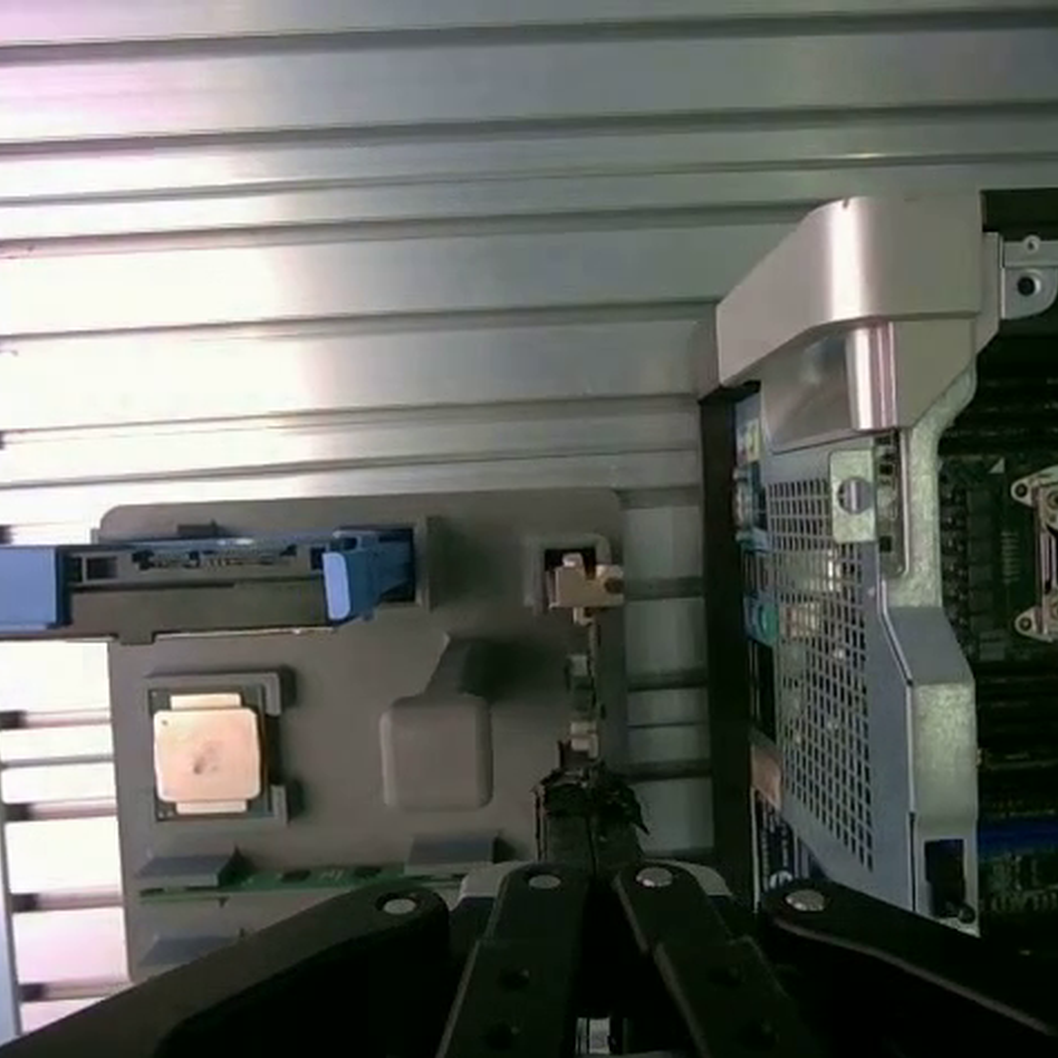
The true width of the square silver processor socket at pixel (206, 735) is 4 cm.
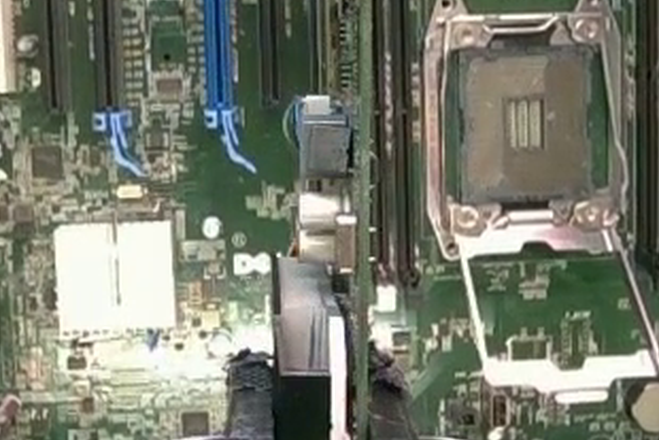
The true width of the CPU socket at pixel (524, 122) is 8 cm.
